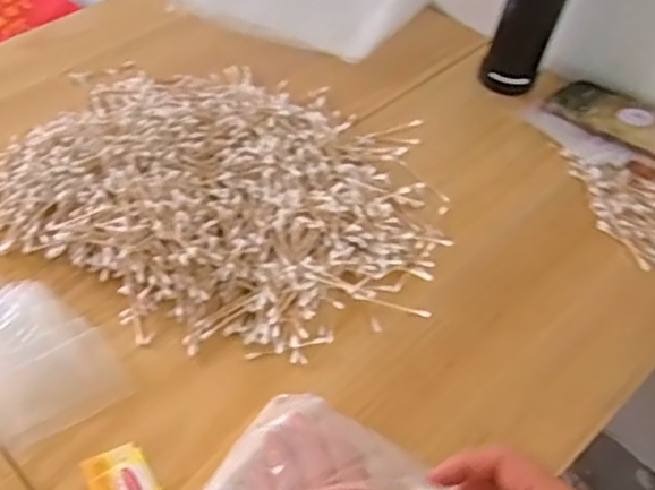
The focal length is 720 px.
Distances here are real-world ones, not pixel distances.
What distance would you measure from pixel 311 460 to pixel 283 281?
20.8 centimetres

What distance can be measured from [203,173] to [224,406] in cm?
23.4

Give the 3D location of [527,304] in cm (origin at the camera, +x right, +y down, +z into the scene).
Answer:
(18.3, 5.7, 71.6)

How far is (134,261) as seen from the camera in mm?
620

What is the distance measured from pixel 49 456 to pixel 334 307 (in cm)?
27.0

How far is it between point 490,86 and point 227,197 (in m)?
0.383

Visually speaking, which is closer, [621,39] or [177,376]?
[177,376]

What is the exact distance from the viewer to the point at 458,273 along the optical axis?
717 millimetres

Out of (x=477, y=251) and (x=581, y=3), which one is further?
(x=581, y=3)

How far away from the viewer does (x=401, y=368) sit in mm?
645

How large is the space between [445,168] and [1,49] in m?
0.546

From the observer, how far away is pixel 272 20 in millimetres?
1015

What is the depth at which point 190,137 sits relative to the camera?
71.7 centimetres

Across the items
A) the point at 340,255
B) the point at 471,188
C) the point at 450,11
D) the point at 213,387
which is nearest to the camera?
the point at 213,387

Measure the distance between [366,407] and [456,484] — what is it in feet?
0.709

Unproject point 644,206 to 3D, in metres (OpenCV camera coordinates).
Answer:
(0.315, -0.039, 0.792)

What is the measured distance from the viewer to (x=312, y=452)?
18.70 inches

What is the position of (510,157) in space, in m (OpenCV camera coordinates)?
(0.195, -0.095, 0.831)

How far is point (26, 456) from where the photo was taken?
0.532 metres

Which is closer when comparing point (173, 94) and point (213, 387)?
point (213, 387)

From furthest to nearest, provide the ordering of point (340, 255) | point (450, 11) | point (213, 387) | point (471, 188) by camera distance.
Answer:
1. point (450, 11)
2. point (471, 188)
3. point (340, 255)
4. point (213, 387)

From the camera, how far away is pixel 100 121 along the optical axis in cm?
71.3

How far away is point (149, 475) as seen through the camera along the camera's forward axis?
0.540 meters
